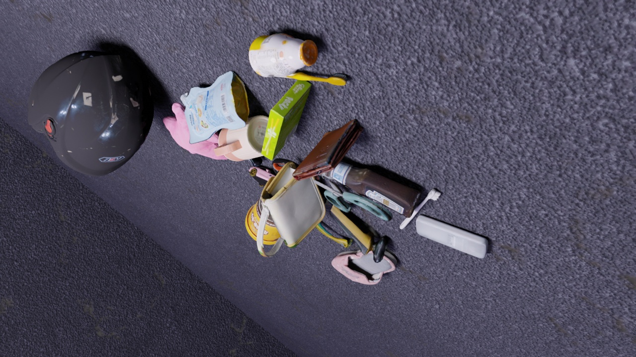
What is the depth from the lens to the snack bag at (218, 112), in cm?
90.2
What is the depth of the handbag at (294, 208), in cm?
94.4
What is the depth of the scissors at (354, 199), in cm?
91.2
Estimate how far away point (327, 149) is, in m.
0.767
